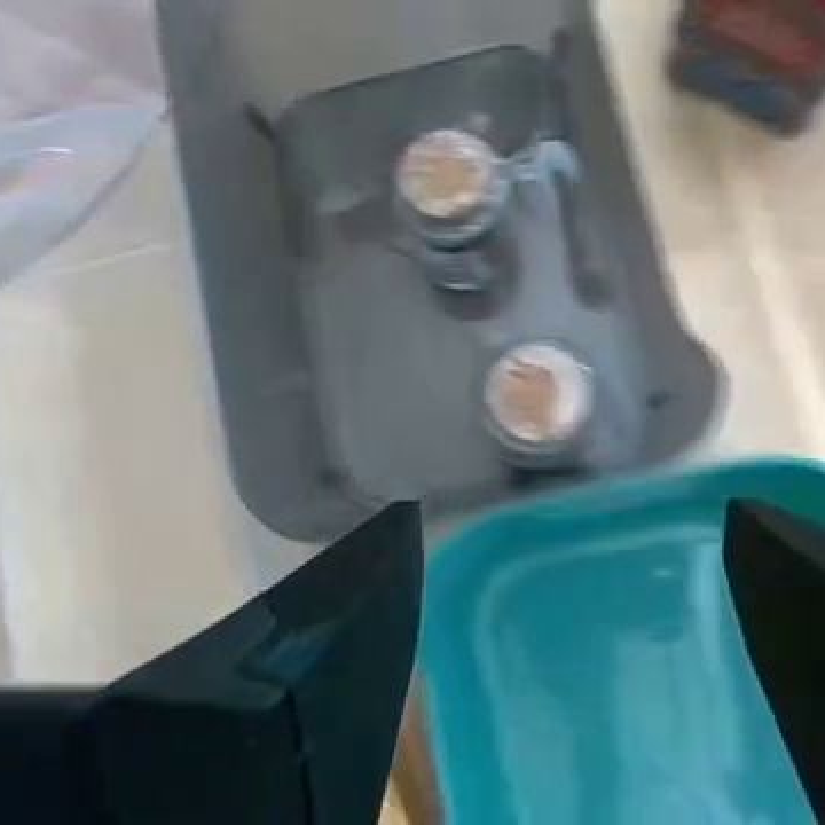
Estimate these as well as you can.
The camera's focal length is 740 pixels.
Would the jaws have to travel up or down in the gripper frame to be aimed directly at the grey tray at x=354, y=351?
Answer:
down
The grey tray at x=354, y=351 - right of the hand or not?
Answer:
no
